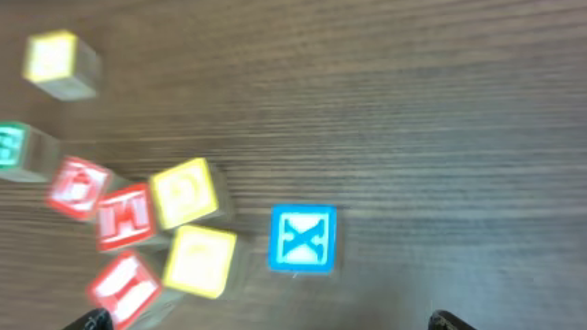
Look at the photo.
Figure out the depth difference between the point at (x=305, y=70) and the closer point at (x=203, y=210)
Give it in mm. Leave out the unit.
46

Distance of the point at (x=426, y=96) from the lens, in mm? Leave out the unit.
243

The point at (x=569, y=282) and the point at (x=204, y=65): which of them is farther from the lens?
point at (x=204, y=65)

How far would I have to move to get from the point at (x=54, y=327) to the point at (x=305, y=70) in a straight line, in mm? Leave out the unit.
209

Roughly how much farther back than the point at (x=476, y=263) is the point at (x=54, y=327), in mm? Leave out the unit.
33

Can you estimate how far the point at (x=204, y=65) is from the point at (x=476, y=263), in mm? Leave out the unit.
191

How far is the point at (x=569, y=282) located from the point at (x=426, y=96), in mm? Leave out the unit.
111

